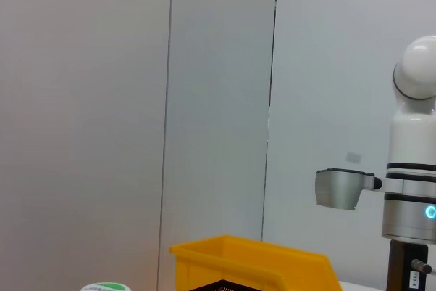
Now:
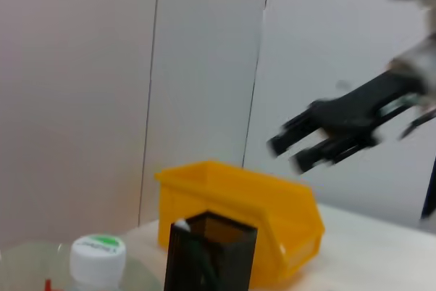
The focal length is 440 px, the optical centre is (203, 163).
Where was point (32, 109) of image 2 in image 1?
[52, 185]
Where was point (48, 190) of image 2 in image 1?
[64, 266]
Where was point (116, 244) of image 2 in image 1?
[123, 289]
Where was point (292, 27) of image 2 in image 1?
[299, 110]
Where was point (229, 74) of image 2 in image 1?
[241, 154]
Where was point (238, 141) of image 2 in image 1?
[255, 220]
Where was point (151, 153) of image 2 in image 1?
[166, 230]
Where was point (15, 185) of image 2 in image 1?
[33, 260]
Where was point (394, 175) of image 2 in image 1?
hidden
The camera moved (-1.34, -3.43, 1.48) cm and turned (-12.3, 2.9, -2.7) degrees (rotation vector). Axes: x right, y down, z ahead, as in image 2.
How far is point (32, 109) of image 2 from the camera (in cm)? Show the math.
In image 1: (52, 185)
Lens distortion: small
Corrected for the turn = (52, 185) rotated by (12.3, -2.9, 2.7) degrees = (26, 81)
Shift in y = 81 − 109 = -28 px
Pixels from centre = 81 − 163 = -82 px
Depth = (focal length × move down − pixels from centre × move ahead) / shift = (440 × (-3.43) − (-82) × 1.48) / (-28) = (-1509.2 − (-121.36)) / (-28) = -1387.84 / (-28) = 49.6 cm
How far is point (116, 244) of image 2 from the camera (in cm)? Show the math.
In image 1: (123, 289)
Lens distortion: small
Corrected for the turn = (123, 289) rotated by (12.3, -2.9, 2.7) degrees = (99, 188)
Shift in y = 188 − 244 = -56 px
Pixels from centre = 188 − 163 = 25 px
Depth = (focal length × move down − pixels from centre × move ahead) / shift = (440 × (-3.43) − 25 × 1.48) / (-56) = (-1509.2 − 37) / (-56) = -1546.2 / (-56) = 27.6 cm
